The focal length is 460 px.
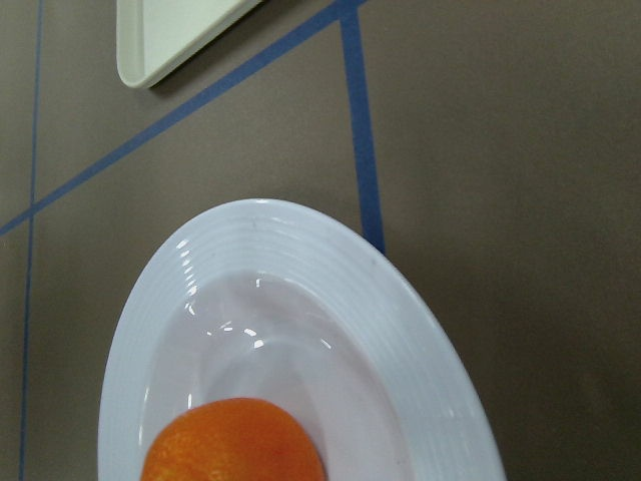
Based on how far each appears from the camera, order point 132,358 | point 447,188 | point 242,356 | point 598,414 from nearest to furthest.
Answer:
point 598,414 → point 447,188 → point 242,356 → point 132,358

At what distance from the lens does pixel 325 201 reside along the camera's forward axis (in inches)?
8.29

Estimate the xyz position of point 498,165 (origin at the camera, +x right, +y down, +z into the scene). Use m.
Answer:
(0.061, -0.025, 0.160)

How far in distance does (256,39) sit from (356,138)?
0.10 metres

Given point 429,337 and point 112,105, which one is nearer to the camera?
point 429,337

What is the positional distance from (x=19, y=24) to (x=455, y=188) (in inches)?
24.46

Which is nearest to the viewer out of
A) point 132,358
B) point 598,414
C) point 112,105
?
point 598,414

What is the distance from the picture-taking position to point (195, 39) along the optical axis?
27.1 cm

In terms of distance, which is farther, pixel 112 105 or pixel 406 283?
pixel 112 105

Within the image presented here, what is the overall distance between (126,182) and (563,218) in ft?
0.96

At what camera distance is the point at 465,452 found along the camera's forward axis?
12.7 cm

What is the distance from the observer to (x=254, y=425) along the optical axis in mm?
182

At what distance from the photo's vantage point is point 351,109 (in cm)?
20.6

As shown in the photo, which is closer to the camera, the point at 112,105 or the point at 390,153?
the point at 390,153

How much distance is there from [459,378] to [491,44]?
117mm

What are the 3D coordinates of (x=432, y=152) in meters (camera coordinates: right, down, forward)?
(0.042, -0.033, 0.178)

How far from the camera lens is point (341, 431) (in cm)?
17.7

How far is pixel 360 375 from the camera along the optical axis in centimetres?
16.7

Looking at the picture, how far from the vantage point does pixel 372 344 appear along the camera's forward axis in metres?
0.15

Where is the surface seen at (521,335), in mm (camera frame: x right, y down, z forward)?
(65, 31, 150)

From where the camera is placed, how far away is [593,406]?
0.14 metres
